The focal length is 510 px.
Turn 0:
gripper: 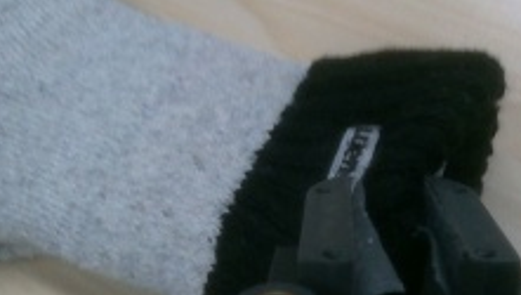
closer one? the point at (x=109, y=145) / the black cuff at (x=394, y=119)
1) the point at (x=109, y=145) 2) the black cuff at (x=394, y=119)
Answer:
2
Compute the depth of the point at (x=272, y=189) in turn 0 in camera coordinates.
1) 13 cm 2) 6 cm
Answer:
1
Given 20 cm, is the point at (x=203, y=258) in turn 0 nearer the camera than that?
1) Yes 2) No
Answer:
1
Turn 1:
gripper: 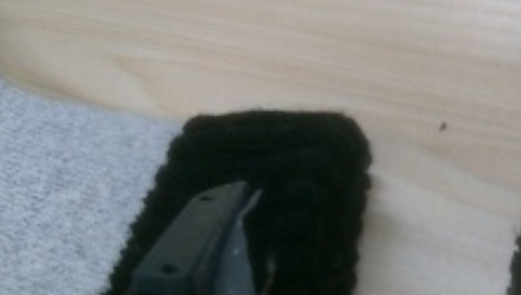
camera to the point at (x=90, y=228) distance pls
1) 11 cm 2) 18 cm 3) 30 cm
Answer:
2
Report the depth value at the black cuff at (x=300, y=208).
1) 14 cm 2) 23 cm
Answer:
1
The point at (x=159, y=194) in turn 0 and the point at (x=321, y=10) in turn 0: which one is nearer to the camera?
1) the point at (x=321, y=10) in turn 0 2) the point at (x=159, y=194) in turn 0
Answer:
2
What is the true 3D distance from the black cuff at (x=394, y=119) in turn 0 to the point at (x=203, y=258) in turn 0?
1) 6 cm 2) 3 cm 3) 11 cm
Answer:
1
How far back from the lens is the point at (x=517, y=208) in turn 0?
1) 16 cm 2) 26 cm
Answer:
1
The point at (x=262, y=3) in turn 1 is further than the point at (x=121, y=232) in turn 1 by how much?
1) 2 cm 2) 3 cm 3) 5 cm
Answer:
3
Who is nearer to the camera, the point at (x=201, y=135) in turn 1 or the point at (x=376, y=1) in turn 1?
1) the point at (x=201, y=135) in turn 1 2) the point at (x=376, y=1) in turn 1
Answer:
1
